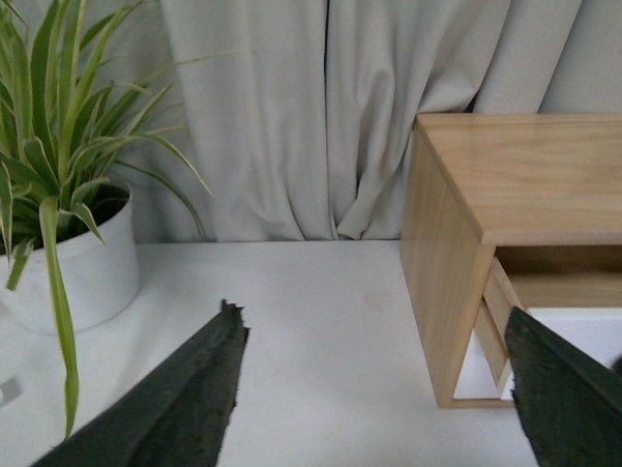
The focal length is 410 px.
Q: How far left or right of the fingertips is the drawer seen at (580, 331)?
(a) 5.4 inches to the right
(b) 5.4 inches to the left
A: a
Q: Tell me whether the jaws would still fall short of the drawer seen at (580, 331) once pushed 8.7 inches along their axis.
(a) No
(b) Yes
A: a
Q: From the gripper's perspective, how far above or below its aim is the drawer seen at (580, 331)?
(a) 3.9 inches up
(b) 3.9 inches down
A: b
